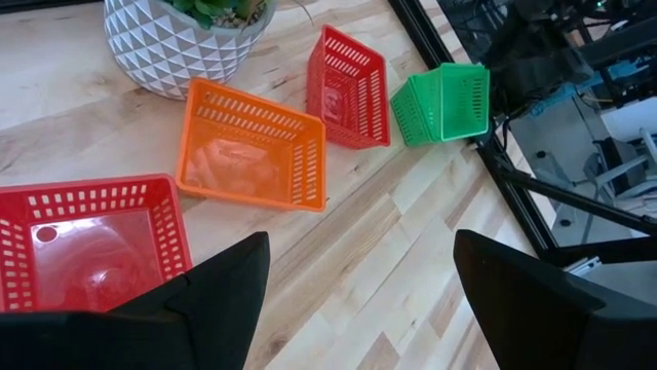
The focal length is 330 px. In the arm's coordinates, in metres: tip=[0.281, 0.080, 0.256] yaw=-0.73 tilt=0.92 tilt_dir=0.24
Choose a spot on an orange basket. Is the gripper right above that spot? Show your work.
Orange basket: pixel (252, 159)
Where the gripper would land: (173, 292)
Offset right in the picture ≈ 0.062 m
Offset up in the picture ≈ 0.152 m
Picture right, in the arm's axes = (cos(yaw), sin(yaw)) = (cos(-0.73), sin(-0.73)) = (0.745, -0.667)
Picture up, in the arm's axes = (-sin(yaw), cos(yaw)) = (0.667, 0.745)
Move = offset right · picture right + offset up · picture up = 0.062 · (0.745, -0.667) + 0.152 · (0.667, 0.745) = (0.148, 0.072) m
Goal = tip + move = (0.281, 0.080) + (0.148, 0.072) = (0.429, 0.152) m
Length of the move = √(0.148² + 0.072²) = 0.165 m
Lined up (within 0.02 m)? 0.165 ≥ 0.02, so no
